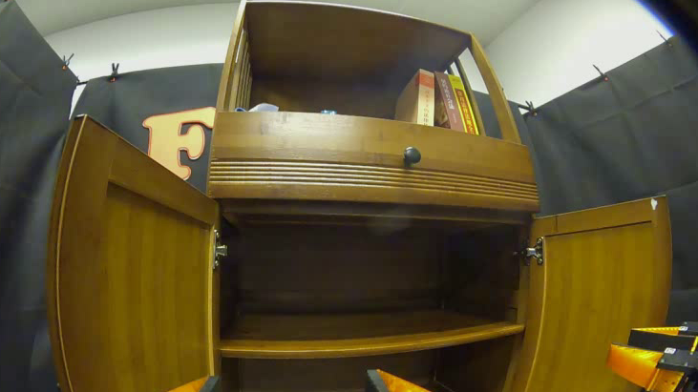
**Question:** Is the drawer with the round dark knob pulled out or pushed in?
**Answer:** The drawer looks pushed in.

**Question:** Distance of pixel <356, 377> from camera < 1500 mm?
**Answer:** yes

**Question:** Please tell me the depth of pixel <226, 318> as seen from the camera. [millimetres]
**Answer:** 456 mm

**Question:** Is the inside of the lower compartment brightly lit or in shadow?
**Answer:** It is mostly in shadow, much darker than the fronts around it.

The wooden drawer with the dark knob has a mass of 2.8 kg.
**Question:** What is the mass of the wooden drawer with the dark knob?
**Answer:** 2.8 kg

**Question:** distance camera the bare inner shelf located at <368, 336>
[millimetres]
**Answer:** 443 mm

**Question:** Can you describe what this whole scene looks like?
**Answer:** A brown wooden cabinet stands with both lower doors swung open, showing an empty shelf inside. Above a drawer with a dark knob is an open compartment with a few books leaning at the right. Dark sheets hang around it, a letter F is visible on the left, and orange gripper parts show at the bottom edge.

